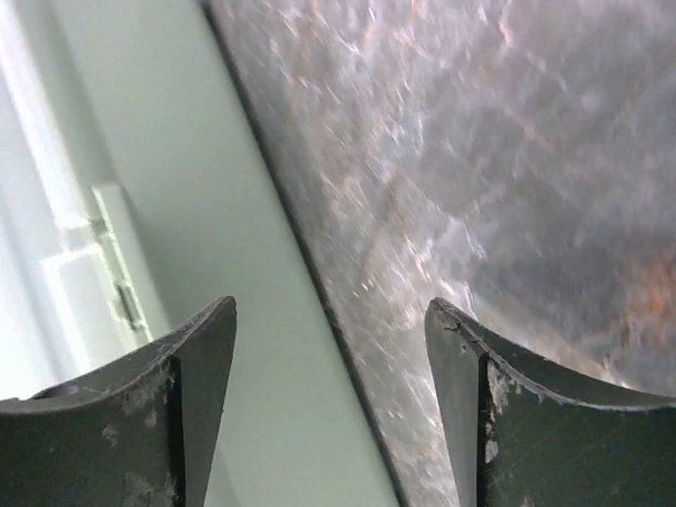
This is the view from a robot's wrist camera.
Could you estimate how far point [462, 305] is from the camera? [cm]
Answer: 16.2cm
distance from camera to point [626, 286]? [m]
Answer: 0.106m
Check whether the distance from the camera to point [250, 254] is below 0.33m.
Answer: Yes
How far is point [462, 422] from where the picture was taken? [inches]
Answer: 4.2in
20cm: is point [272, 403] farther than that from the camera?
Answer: Yes
